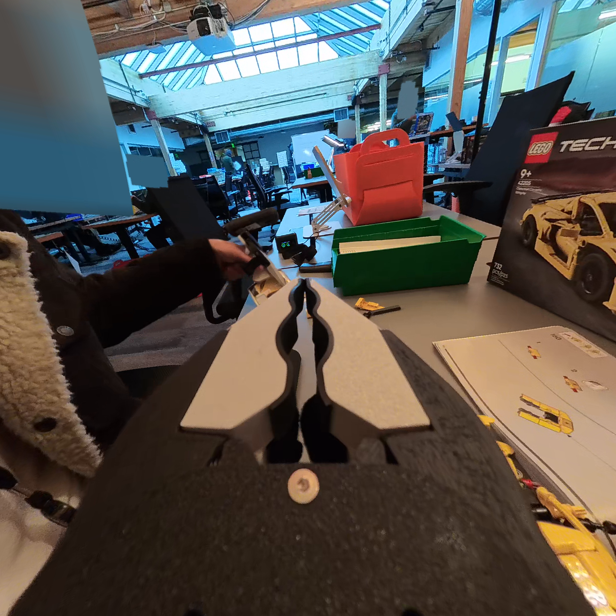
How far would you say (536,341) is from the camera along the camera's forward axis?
366 mm

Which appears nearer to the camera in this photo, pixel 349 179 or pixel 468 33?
pixel 349 179

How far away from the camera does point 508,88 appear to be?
189.31 inches

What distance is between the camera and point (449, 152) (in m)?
3.589

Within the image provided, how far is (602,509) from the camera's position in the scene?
0.183 metres

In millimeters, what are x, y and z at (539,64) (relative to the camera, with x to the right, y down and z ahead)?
(3680, -3884, 4114)

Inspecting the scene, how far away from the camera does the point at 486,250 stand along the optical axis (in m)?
0.679

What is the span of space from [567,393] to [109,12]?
6.043m

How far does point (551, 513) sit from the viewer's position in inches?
6.89

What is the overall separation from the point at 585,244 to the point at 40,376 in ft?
2.086

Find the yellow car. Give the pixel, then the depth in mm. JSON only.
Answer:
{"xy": [580, 546], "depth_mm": 141}

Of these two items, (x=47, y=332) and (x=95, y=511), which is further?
(x=47, y=332)

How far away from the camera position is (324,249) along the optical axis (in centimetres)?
89.1

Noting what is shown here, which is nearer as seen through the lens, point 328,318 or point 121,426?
point 328,318

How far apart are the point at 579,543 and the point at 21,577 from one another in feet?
1.188

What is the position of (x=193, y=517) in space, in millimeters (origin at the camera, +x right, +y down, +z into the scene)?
(-20, 37, 45)

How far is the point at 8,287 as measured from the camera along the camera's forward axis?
0.198 metres

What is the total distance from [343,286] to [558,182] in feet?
1.212
